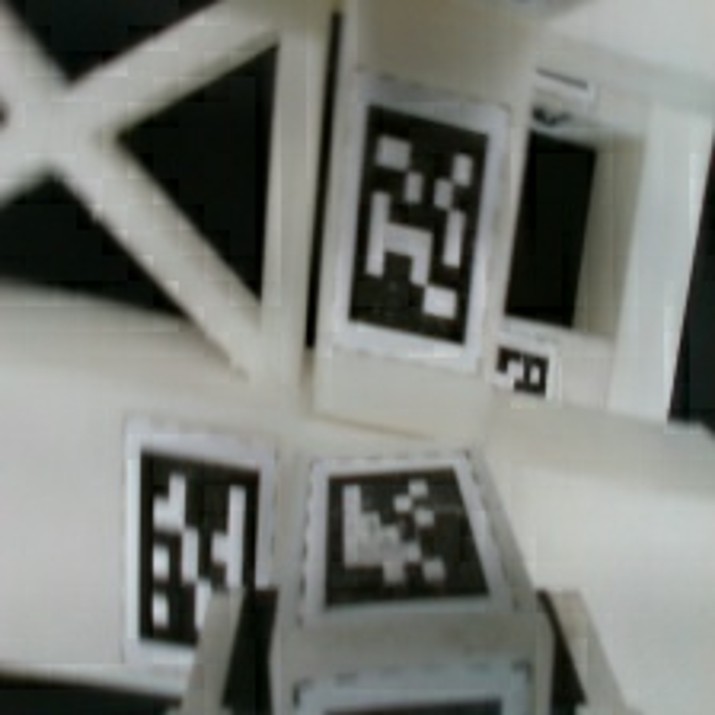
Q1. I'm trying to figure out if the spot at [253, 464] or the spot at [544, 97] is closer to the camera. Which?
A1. The spot at [253, 464]

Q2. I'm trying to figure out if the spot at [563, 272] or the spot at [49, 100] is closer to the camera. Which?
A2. The spot at [49, 100]

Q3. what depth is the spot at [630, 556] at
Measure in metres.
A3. Roughly 0.094 meters

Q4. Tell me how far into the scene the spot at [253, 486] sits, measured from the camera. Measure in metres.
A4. Roughly 0.090 meters

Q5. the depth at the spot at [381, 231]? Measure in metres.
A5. Roughly 0.086 meters

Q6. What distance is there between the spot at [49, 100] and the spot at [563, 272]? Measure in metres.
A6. Roughly 0.165 meters

